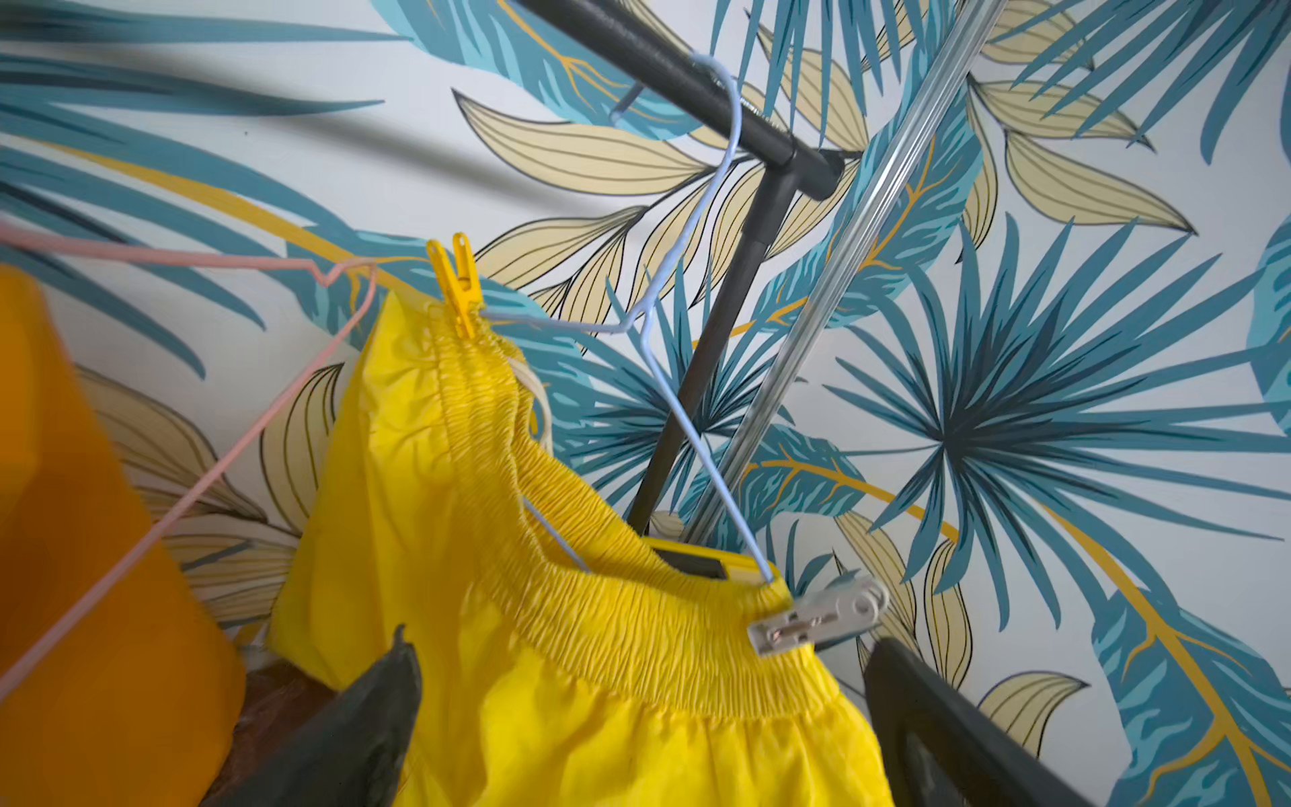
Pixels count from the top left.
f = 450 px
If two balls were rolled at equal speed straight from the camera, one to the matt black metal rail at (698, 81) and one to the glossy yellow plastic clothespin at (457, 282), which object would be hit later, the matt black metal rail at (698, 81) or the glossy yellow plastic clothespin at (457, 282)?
The glossy yellow plastic clothespin
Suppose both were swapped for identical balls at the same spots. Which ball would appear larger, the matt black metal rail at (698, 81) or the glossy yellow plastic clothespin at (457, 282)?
The matt black metal rail
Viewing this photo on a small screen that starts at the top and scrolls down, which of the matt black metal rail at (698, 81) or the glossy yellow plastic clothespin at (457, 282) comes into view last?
The glossy yellow plastic clothespin
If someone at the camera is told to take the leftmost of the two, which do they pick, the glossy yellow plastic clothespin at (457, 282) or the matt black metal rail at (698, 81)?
The glossy yellow plastic clothespin
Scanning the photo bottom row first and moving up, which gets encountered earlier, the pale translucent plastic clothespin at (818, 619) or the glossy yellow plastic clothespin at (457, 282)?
The pale translucent plastic clothespin
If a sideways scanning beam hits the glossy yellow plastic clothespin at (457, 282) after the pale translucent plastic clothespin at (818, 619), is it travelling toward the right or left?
Left
